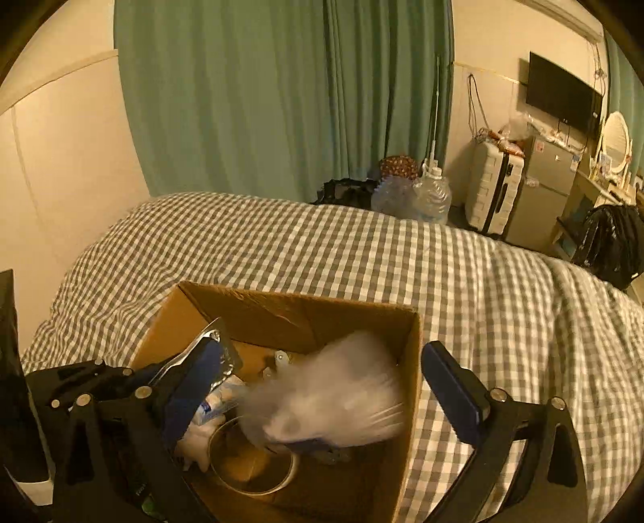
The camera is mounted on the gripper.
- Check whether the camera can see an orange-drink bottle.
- no
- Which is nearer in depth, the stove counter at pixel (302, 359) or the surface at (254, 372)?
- stove counter not found
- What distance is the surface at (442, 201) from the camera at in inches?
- 48.3 inches
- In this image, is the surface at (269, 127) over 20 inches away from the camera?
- yes
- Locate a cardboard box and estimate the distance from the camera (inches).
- (410, 354), 6.2 inches
